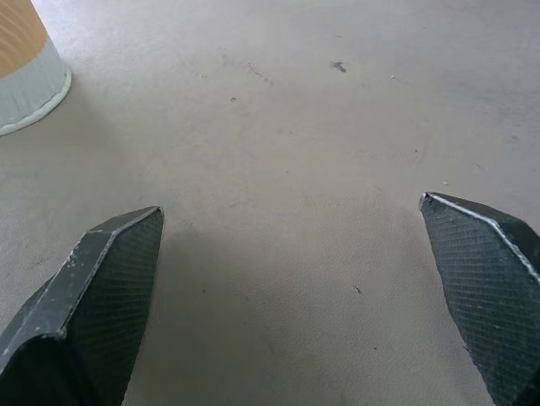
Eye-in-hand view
Find the depth of the spot at pixel (334, 93).

roughly 6.1 inches

camera to the spot at pixel (142, 114) distance pls

roughly 5.7 inches

Check whether the distance from the camera to the spot at pixel (309, 233) is below 3 inches.

no

